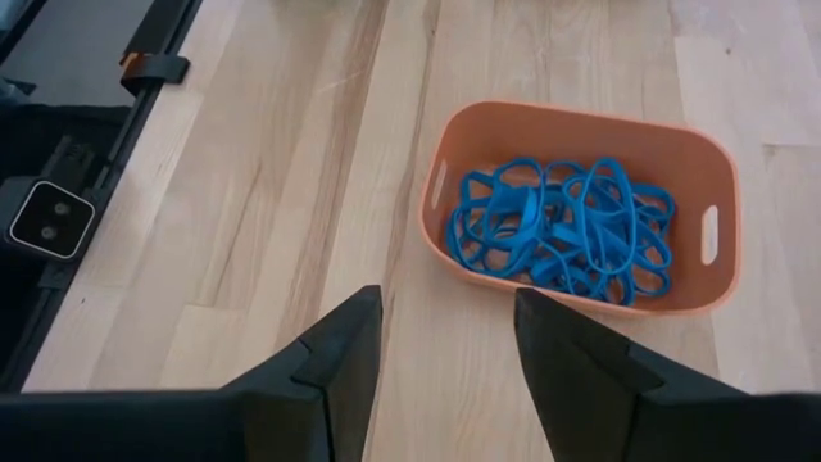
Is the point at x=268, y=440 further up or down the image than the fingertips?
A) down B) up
A) down
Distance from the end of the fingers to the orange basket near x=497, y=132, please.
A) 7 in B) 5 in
A) 7 in
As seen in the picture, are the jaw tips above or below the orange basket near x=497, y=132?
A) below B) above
A) below
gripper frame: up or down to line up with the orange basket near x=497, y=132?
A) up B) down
A) up
